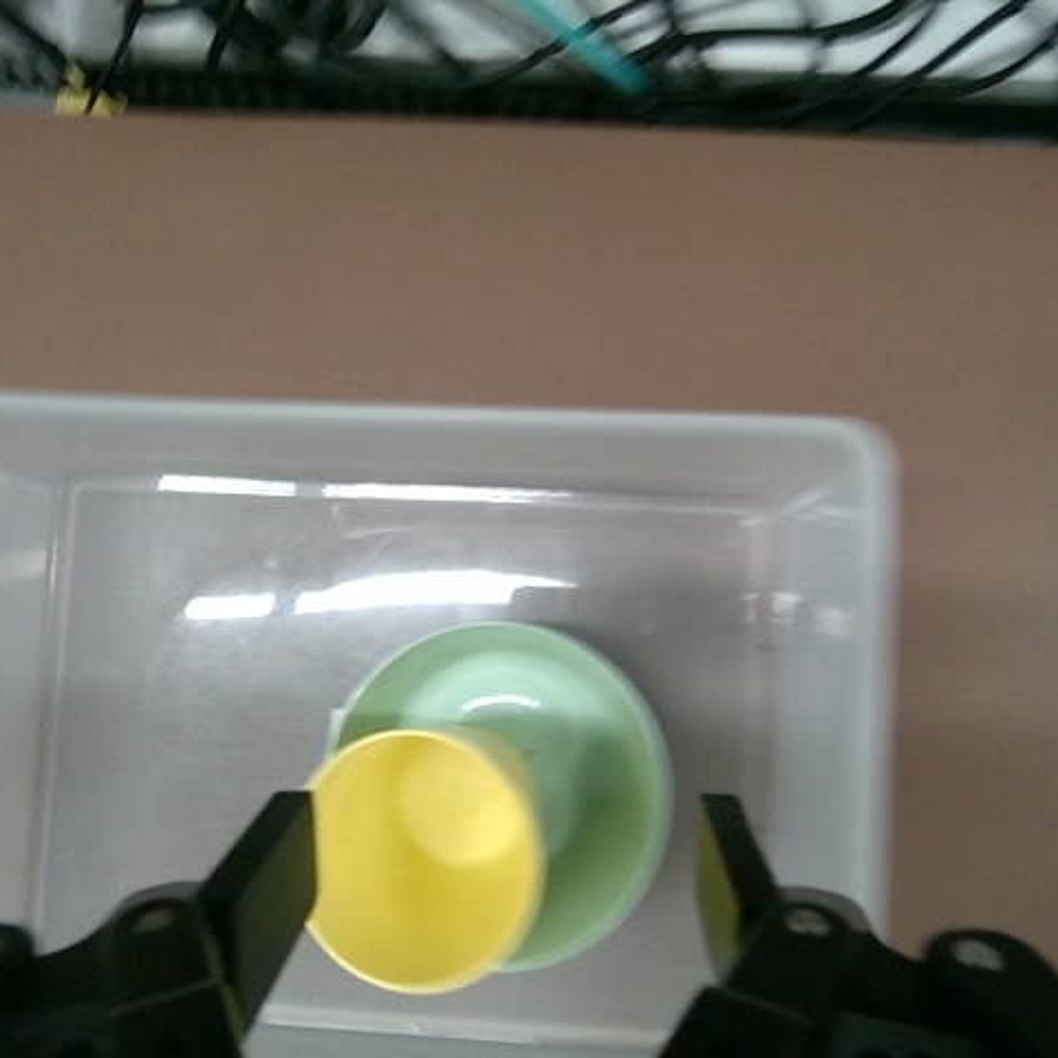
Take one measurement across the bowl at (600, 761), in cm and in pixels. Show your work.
Real size ≈ 13.0 cm
Edges: (418, 643), (633, 909)
Apparent size = √((633 − 418)² + (909 − 643)²) = 342 px
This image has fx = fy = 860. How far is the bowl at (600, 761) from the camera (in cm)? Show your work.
Depth = focal length × real size / apparent size = 860 × 13.0 / 342 = 32.7 cm
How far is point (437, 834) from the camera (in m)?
0.331
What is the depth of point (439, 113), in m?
0.384
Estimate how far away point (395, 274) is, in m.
0.364
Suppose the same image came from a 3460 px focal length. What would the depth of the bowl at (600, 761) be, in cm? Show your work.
Depth = focal length × real size / apparent size = 3460 × 13.0 / 342 = 131.5 cm
